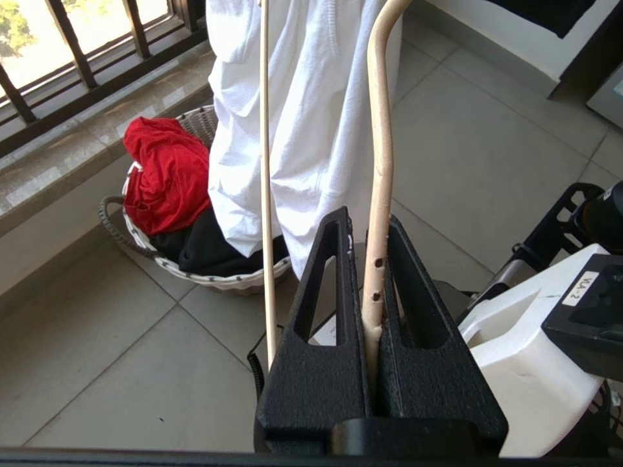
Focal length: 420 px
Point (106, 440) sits 33 inches from the camera.
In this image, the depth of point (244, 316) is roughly 39 inches.
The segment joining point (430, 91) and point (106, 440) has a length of 52 inches.
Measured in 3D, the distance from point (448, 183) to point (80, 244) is 39 inches.
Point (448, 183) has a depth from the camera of 49 inches.
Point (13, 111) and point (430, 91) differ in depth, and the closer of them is point (13, 111).
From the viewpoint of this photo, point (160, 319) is 38 inches away.
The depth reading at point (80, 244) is 38 inches.
